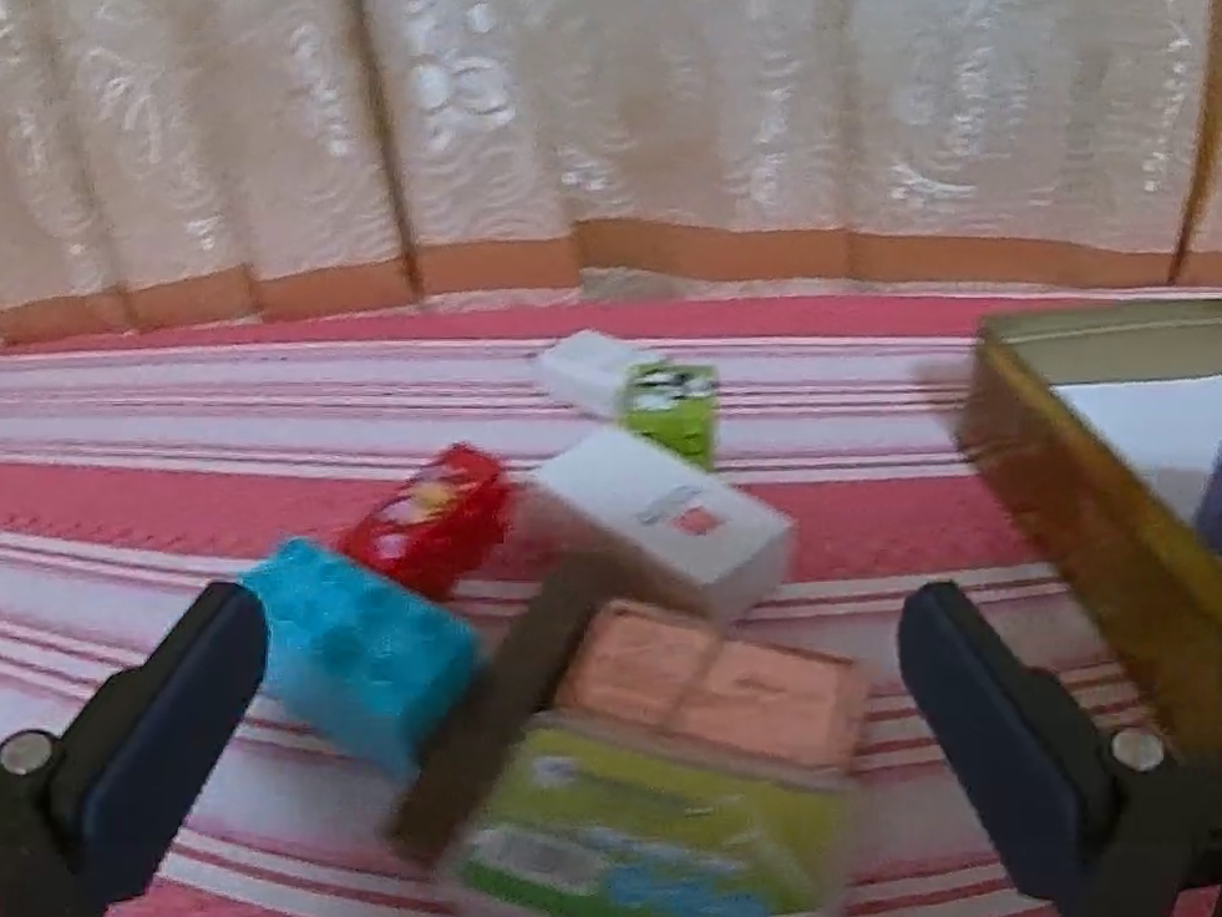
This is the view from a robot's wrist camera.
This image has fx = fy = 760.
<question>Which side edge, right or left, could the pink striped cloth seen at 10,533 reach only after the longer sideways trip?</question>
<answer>Right.</answer>
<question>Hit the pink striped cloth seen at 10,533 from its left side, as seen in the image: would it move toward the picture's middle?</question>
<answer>Yes.</answer>
